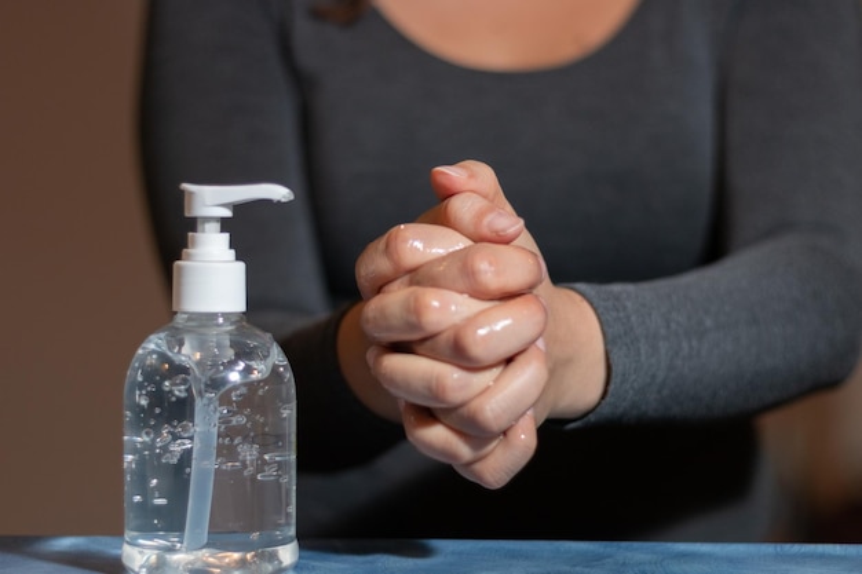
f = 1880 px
By my estimate, the white pump dispenser at <214, 249> is 0.838 m from the camera.
At full length, the white pump dispenser at <214, 249> measures close to 0.058 m.
